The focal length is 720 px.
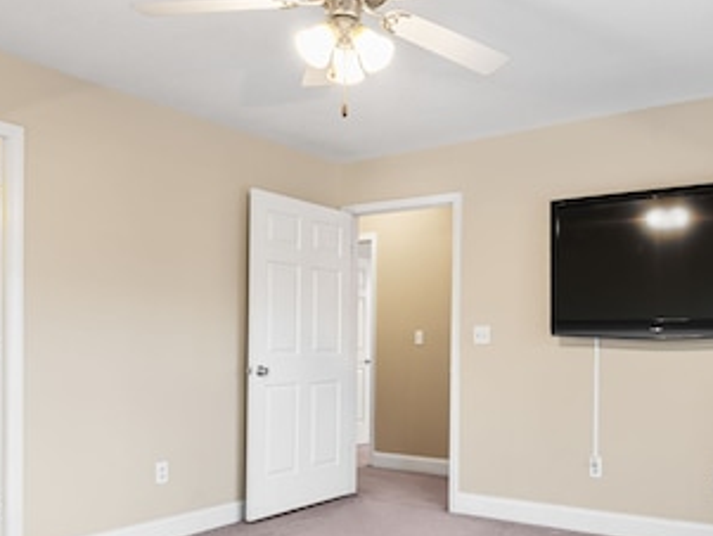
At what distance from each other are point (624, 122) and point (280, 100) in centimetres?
192

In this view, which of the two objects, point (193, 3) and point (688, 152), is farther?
point (688, 152)

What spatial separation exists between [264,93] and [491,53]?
180 cm

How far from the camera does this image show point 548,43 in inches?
122

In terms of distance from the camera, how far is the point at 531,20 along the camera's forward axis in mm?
2885

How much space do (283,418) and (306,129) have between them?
1788mm

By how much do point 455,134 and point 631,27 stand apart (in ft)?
5.58

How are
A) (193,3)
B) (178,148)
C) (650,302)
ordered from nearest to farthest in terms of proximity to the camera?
1. (193,3)
2. (650,302)
3. (178,148)

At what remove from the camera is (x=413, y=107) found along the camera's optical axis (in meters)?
4.03

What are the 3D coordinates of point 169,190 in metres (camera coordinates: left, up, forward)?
(1.00, 0.42, 4.24)

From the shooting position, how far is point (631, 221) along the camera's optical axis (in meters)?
3.75

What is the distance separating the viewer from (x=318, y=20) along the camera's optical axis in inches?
120

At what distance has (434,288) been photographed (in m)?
6.10

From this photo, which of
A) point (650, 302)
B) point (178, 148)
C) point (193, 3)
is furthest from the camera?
point (178, 148)

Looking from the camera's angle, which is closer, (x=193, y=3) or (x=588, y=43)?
(x=193, y=3)

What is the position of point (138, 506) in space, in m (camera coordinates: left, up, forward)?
(1.12, -1.26, 3.96)

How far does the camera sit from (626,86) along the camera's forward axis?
3544 mm

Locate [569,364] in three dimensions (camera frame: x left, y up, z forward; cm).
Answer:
(-126, -56, 405)

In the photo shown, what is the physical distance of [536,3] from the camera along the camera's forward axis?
274cm

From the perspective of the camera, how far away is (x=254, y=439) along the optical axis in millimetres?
4395

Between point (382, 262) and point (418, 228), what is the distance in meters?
0.47

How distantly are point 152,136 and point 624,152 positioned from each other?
2605 mm
